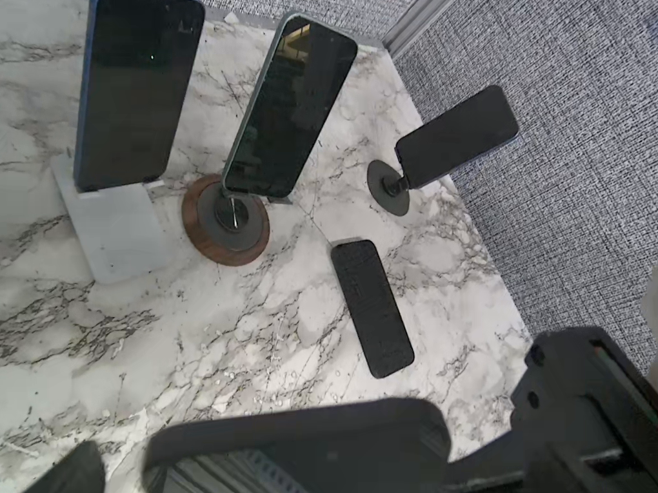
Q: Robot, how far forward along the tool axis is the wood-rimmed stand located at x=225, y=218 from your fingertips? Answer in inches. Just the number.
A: 12.5
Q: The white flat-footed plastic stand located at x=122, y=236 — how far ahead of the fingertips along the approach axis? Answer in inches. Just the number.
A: 10.1
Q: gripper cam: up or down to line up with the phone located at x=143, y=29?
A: up
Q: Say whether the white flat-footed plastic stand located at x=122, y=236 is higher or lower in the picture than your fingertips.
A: higher
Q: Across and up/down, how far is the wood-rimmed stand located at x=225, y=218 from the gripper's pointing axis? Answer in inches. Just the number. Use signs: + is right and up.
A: (-3.2, -4.0)
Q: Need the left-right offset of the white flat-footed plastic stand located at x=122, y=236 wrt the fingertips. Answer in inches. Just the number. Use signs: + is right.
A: -6.1
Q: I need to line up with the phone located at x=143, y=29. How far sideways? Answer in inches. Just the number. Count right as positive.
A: -4.0
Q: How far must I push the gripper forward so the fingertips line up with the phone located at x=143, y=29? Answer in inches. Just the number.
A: 8.8
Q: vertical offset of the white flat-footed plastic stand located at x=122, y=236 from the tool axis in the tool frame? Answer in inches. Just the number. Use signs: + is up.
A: -3.4
